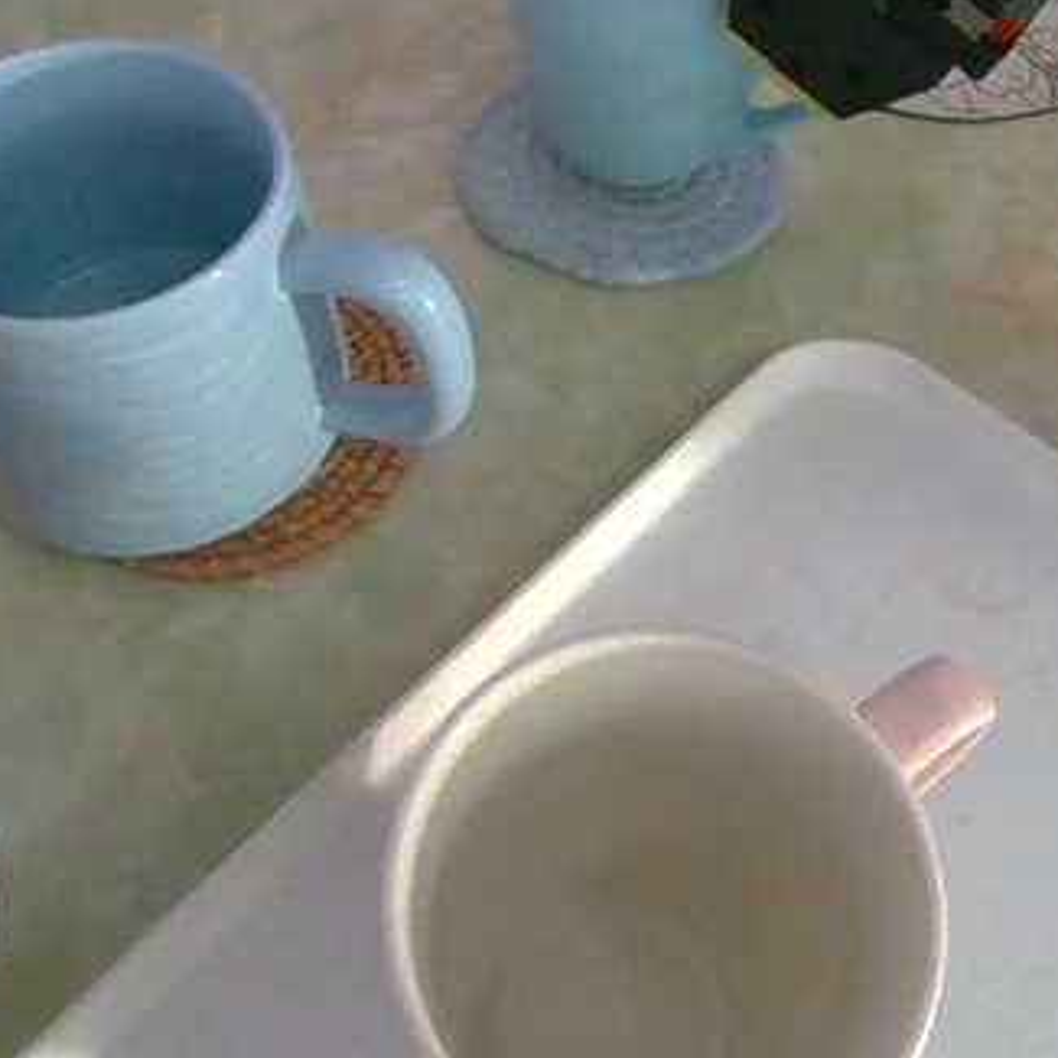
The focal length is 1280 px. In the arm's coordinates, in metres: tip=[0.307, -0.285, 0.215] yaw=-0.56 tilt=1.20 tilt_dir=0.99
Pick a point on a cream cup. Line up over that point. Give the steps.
Cream cup: at (668, 890)
Where the gripper would land: below the picture
Gap right in the picture ≈ 0.023 m
Gap up in the picture ≈ 0.051 m
Picture right, in the arm's axes = (cos(yaw), sin(yaw)) = (cos(-0.56), sin(-0.56)) = (0.847, -0.531)
Picture up, in the arm's axes = (-sin(yaw), cos(yaw)) = (0.531, 0.847)
Move = gap right × picture right + gap up × picture up = 0.023 × (0.847, -0.531) + 0.051 × (0.531, 0.847) = (0.047, 0.031) m
Target = tip + move = (0.307, -0.285) + (0.047, 0.031) = (0.354, -0.254) m
Distance to move = √(0.047² + 0.031²) = 0.056 m
Already lined up (within 0.02 m)? 0.056 ≥ 0.02, so no
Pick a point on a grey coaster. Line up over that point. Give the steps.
Grey coaster: at (620, 209)
Where the gripper would land: below the picture
Gap right in the picture ≈ 0.013 m
Gap up in the picture ≈ 0.263 m
Picture right, in the arm's axes = (cos(yaw), sin(yaw)) = (cos(-0.56), sin(-0.56)) = (0.847, -0.531)
Picture up, in the arm's axes = (-sin(yaw), cos(yaw)) = (0.531, 0.847)
Move = gap right × picture right + gap up × picture up = 0.013 × (0.847, -0.531) + 0.263 × (0.531, 0.847) = (0.151, 0.216) m
Target = tip + move = (0.307, -0.285) + (0.151, 0.216) = (0.458, -0.069) m
Distance to move = √(0.151² + 0.216²) = 0.264 m
Already lined up (within 0.02 m)? 0.264 ≥ 0.02, so no
